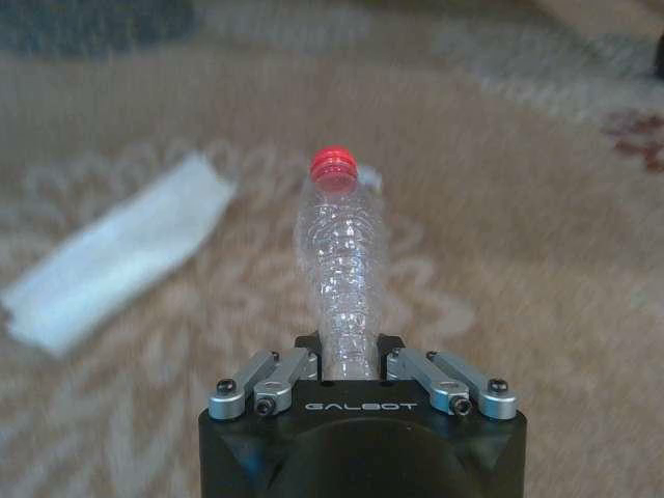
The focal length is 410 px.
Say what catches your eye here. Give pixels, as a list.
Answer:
- bottle (342, 260)

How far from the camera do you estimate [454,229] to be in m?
0.40

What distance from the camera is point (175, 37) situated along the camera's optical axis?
63.5 centimetres

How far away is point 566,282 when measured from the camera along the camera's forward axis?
37.1 cm

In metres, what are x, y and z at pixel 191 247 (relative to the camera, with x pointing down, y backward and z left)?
(-0.004, -0.337, 0.112)

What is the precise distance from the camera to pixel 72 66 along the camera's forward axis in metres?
0.54

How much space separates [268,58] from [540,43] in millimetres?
564

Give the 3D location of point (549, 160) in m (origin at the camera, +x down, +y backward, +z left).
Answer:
(-0.116, -0.511, -0.282)

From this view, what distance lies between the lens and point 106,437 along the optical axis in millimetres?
243

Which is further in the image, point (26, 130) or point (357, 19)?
point (357, 19)

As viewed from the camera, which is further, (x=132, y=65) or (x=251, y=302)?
(x=132, y=65)

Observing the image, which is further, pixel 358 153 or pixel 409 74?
pixel 409 74

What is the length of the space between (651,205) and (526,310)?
0.26 m

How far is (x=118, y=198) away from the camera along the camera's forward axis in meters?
0.38

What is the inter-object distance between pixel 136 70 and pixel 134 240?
0.36 metres

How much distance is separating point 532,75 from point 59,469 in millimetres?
808

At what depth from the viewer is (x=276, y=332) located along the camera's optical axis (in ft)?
1.00

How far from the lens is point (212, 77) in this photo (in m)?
0.56
